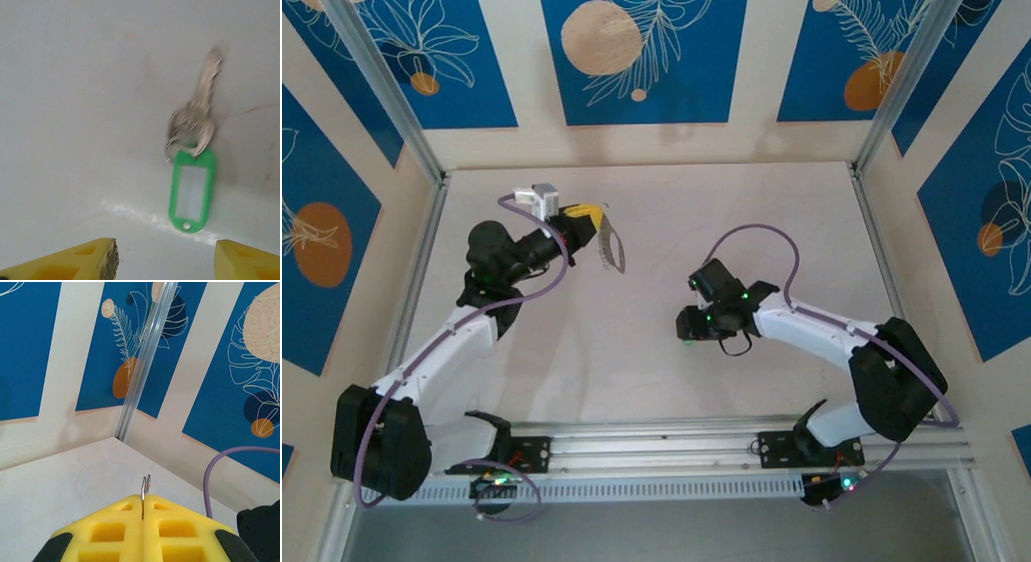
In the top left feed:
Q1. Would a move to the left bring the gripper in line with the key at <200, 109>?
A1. No.

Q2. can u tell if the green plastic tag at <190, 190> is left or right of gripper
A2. Right.

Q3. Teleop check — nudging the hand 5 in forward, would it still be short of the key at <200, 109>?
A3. No.

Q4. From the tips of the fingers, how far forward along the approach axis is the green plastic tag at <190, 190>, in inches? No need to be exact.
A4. 2 in.

